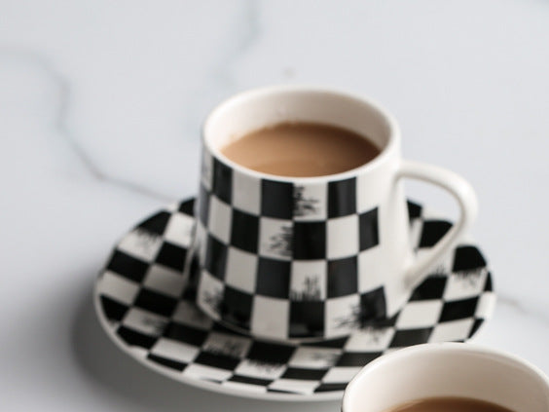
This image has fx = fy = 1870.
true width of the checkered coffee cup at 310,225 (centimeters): 10.1
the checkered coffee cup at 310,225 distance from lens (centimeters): 71.8
